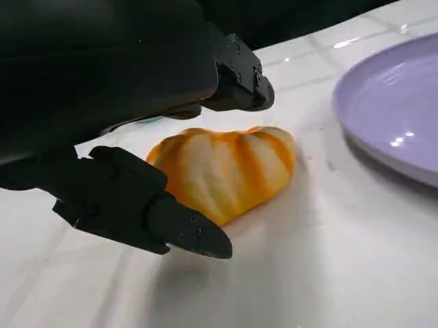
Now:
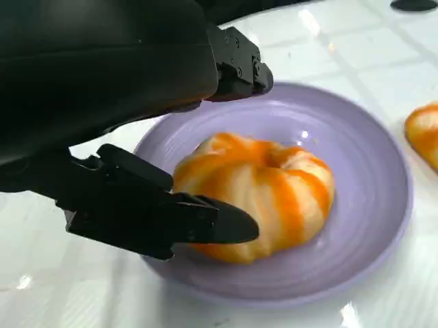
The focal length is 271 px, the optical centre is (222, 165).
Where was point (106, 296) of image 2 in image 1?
[372, 240]
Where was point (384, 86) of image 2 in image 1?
out of view
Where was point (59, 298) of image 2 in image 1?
[304, 245]
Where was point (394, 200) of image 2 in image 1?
out of view
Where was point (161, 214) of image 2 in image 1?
on the gripper
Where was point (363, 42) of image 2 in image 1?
out of view
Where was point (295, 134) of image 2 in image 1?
out of view
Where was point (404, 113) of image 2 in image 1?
out of view
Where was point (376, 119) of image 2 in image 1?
out of view
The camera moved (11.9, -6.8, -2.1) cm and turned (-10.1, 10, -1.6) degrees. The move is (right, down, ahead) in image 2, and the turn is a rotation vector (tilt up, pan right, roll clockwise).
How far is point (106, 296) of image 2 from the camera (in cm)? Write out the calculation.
Match in image 1: (372, 240)
Lens distortion: small
With the camera's turn undone = (372, 240) rotated by (10.1, -10, 1.6) degrees = (310, 190)
Shift in x = 310 − 106 = 204 px
Pixels from centre = 310 − 222 = 88 px
Depth = (focal length × move right − pixels from centre × move ahead) ÷ shift = (271 × 11.9 − 88 × (-2.1)) ÷ 204 = (3224.9 − (-184.8)) ÷ 204 = 3409.7 ÷ 204 = 16.7 cm
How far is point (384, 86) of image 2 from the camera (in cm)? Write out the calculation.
Match in image 1: out of view, so can't triangulate
Estimated depth ≈ 25.8 cm
